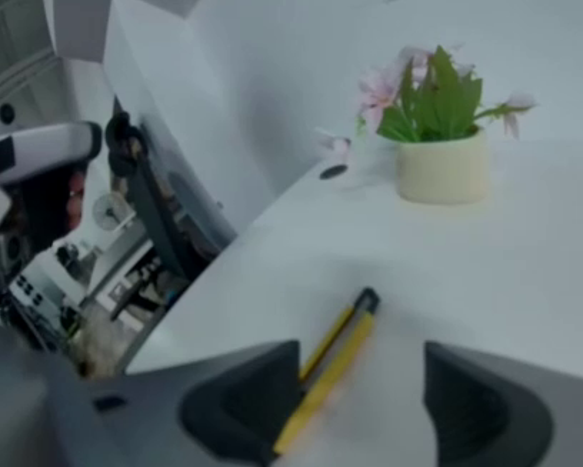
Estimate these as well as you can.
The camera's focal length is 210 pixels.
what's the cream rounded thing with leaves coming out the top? a flower pot
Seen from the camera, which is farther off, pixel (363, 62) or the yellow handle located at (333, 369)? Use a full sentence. For pixel (363, 62) versus the yellow handle located at (333, 369), the deeper object is pixel (363, 62).
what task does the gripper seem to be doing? It looks to be picking up or putting down the yellow and black cutter on the white table.
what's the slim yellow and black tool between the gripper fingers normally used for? cutting things like paper or cardboard
